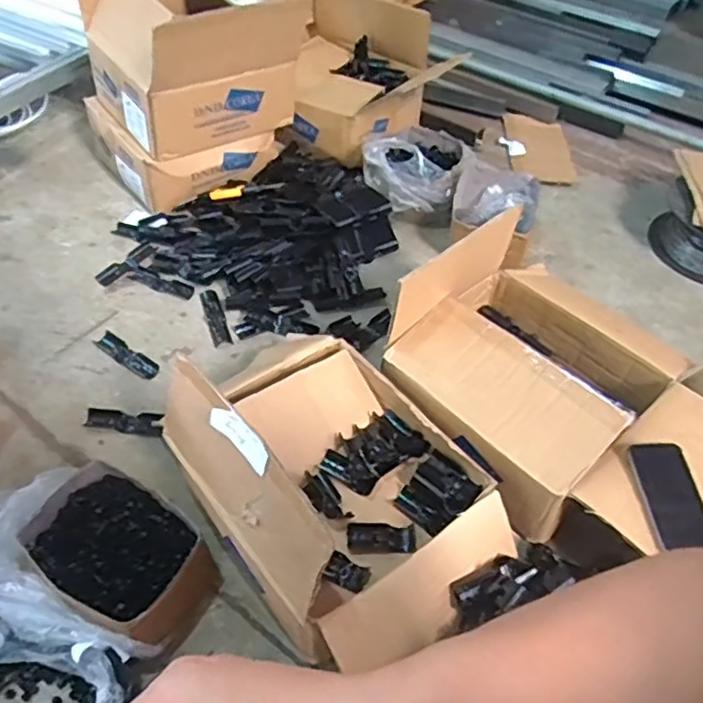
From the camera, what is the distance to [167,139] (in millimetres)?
1204

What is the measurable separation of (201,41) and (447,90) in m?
0.71

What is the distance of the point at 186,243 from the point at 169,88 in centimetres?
27.1

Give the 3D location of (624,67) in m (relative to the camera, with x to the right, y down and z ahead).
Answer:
(0.734, -0.764, 1.757)

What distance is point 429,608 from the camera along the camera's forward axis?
733 mm

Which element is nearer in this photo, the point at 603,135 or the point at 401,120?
the point at 401,120

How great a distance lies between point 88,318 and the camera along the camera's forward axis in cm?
112.4

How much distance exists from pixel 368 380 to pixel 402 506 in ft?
0.63

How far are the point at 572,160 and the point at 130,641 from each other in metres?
1.32

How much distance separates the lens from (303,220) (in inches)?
47.68

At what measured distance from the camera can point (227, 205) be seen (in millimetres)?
1268

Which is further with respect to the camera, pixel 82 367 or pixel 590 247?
pixel 590 247

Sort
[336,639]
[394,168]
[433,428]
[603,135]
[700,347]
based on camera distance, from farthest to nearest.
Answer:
1. [603,135]
2. [394,168]
3. [700,347]
4. [433,428]
5. [336,639]

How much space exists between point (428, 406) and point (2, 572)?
560mm

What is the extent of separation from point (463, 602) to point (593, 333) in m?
0.46

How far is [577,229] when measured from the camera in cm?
134.6

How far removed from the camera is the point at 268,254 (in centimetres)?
116.6

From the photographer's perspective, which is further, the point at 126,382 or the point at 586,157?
the point at 586,157

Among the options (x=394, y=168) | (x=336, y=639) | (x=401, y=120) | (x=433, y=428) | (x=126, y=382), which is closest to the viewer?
(x=336, y=639)

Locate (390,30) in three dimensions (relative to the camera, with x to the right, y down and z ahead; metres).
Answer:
(0.085, -0.709, 1.441)

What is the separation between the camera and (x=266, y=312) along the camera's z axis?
3.666 ft

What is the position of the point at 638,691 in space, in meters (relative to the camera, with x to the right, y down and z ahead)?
(0.133, 0.157, 0.302)

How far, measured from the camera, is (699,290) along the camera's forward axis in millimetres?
1226
